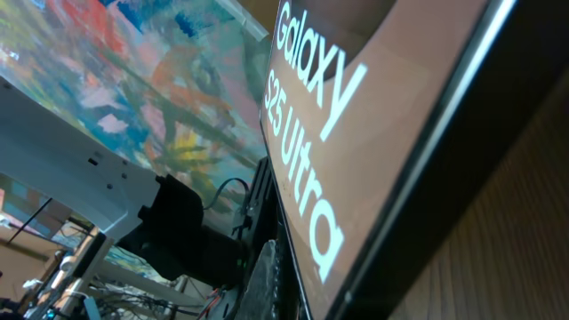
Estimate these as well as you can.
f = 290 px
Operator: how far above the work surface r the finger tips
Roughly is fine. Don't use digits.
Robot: One hundred sixty-three millimetres.
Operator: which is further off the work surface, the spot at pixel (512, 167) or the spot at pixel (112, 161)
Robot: The spot at pixel (112, 161).
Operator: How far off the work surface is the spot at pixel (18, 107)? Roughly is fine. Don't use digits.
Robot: Two hundred eighty-six millimetres.
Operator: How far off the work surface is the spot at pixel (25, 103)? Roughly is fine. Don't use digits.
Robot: Two hundred eighty-five millimetres.
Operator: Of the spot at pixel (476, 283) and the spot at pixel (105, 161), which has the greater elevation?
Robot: The spot at pixel (105, 161).
